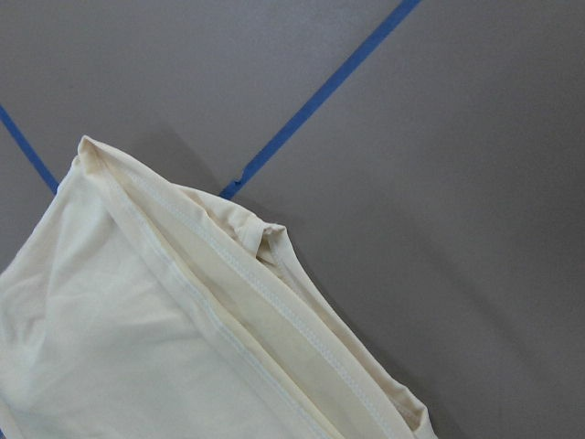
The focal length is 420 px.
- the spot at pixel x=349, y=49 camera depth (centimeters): 31
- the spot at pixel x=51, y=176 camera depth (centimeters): 38
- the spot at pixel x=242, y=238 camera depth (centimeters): 31
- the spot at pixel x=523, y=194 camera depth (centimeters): 27
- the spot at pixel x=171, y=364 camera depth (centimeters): 33
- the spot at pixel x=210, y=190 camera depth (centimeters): 33
